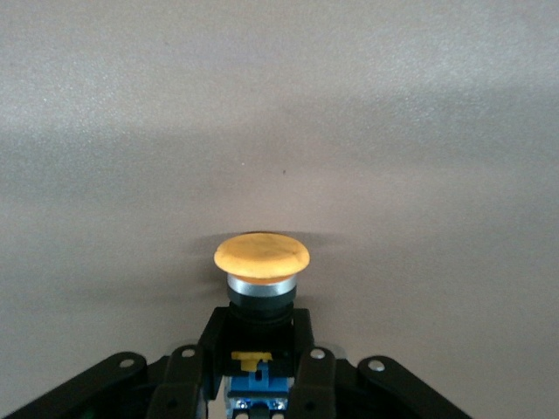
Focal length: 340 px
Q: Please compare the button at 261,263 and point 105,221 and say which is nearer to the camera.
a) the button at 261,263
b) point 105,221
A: a
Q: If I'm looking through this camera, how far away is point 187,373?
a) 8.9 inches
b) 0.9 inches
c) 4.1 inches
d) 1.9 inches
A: c
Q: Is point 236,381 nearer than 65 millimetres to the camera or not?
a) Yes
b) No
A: b
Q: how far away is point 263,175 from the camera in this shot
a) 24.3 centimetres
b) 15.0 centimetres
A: b
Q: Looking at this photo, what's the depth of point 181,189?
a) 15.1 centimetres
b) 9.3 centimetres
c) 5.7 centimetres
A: a
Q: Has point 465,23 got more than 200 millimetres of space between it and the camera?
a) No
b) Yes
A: a
